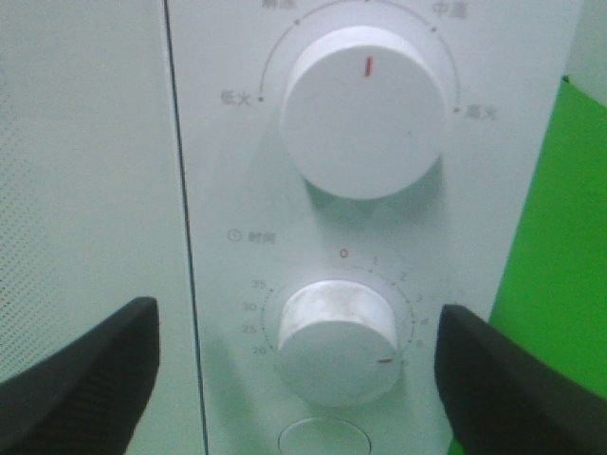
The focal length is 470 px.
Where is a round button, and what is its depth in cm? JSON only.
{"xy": [322, 439], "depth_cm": 17.8}
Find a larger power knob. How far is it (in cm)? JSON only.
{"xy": [365, 113], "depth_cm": 10.2}
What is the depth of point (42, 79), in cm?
11.8
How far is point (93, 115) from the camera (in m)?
0.122
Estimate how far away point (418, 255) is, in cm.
13.6
